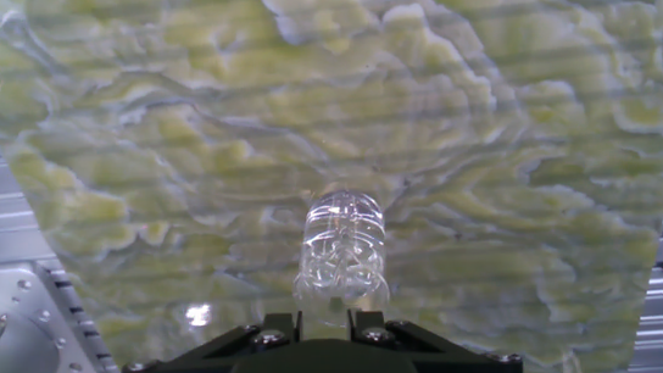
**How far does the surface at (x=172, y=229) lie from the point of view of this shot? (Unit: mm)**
The camera is 549 mm from the surface at (x=172, y=229).

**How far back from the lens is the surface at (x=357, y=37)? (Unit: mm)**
Looks like 425 mm.

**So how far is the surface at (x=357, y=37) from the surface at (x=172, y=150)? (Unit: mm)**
About 196 mm.

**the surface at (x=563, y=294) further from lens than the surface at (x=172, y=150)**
yes

